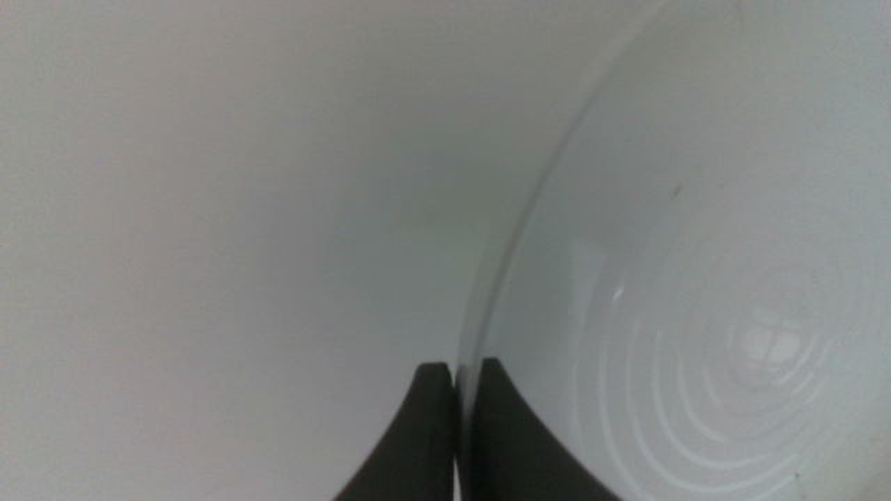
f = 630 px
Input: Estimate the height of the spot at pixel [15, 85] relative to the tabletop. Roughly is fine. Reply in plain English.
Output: Its height is 0.00 metres.
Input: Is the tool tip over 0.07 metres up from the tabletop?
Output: Yes.
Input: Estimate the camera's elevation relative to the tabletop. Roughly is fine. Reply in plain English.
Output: The camera is at 0.23 metres.
